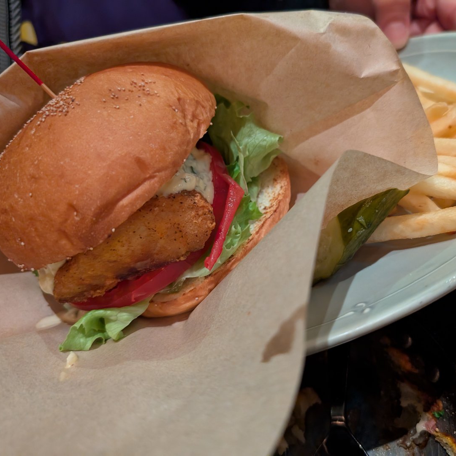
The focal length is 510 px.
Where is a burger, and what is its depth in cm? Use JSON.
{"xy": [135, 195], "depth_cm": 19.1}
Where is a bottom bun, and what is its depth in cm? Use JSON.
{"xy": [258, 229], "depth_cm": 22.8}
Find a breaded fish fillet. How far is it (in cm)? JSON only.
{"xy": [138, 246], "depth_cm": 20.3}
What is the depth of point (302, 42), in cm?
21.0
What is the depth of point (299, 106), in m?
0.232
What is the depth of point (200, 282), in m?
0.219
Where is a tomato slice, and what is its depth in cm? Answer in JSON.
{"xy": [177, 268], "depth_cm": 21.7}
